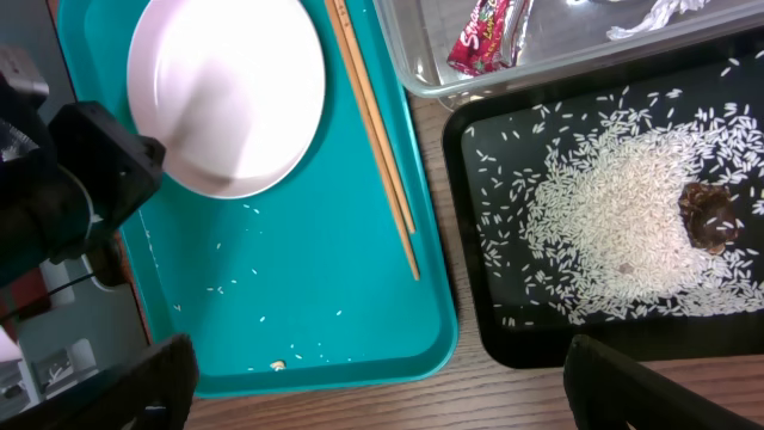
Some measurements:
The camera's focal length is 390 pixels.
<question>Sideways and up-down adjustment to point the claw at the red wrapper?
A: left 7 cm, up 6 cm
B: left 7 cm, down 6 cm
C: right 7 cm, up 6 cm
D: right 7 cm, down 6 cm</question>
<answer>C: right 7 cm, up 6 cm</answer>
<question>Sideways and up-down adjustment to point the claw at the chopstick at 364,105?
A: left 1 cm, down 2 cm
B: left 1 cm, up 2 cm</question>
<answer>B: left 1 cm, up 2 cm</answer>
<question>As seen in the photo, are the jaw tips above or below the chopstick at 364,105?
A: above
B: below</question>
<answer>B: below</answer>
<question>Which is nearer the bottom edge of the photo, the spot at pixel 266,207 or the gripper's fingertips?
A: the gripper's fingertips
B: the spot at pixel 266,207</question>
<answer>A: the gripper's fingertips</answer>
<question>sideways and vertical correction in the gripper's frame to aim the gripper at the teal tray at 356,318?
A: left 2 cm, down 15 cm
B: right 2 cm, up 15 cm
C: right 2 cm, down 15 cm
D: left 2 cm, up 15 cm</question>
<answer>A: left 2 cm, down 15 cm</answer>
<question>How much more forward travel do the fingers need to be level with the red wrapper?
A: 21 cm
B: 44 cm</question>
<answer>A: 21 cm</answer>
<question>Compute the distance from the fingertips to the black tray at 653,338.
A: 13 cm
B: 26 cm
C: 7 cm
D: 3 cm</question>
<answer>B: 26 cm</answer>
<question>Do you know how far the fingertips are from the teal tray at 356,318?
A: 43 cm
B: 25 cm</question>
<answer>B: 25 cm</answer>
